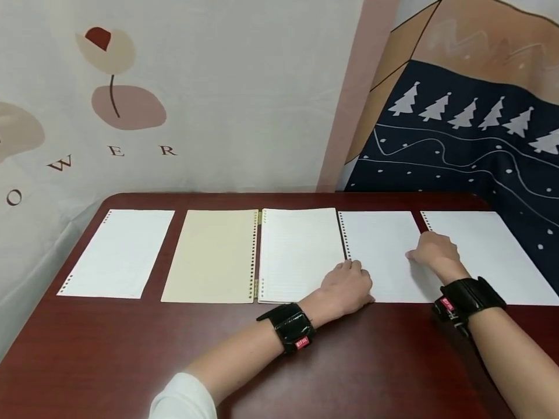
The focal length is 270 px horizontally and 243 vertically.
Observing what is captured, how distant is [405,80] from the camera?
514 millimetres

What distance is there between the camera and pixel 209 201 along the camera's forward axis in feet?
2.336

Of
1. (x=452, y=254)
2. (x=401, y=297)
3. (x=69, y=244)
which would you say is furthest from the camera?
(x=69, y=244)

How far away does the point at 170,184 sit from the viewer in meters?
0.715

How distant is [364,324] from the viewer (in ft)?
1.659

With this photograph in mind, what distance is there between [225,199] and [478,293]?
22.10 inches

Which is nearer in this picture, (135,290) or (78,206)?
(135,290)

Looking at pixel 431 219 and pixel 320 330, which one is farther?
pixel 431 219

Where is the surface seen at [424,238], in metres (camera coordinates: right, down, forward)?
(0.273, 0.060, 0.528)

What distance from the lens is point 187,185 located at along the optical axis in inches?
28.50

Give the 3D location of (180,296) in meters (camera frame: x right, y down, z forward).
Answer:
(-0.195, 0.190, 0.522)

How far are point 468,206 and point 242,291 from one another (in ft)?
2.029

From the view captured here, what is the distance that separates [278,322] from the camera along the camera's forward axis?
39.8 cm

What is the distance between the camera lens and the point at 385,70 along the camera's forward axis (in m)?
0.487

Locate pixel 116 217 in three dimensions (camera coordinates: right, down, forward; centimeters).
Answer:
(-41.9, 2.3, 67.2)

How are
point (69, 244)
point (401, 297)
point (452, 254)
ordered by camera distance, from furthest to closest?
point (69, 244) → point (401, 297) → point (452, 254)

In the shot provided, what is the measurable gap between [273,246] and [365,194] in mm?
318

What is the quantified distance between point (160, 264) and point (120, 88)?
1.307 feet

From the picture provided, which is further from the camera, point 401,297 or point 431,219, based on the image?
point 431,219

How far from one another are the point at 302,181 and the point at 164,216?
14.41 inches

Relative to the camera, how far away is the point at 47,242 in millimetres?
579

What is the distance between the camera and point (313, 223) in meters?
0.655

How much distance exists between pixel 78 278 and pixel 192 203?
1.009 feet
